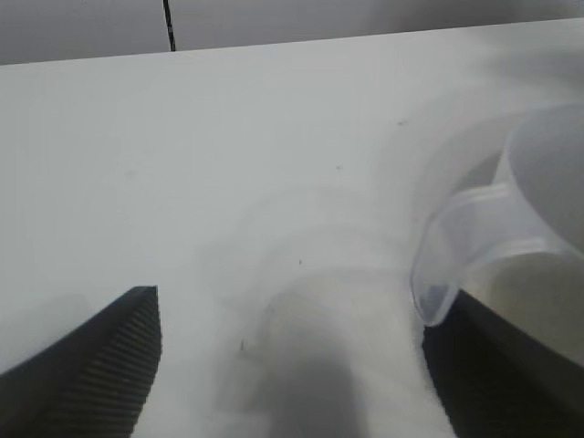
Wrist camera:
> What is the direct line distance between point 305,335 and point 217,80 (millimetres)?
Estimated: 187 millimetres.
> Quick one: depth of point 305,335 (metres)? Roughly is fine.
Somewhere near 0.17 metres.
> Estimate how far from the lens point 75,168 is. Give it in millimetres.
It's about 235 millimetres away.
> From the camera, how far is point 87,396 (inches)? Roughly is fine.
The camera is 3 inches from point 87,396.
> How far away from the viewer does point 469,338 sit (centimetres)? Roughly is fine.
I'd say 10 centimetres.
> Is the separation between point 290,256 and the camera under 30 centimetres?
Yes
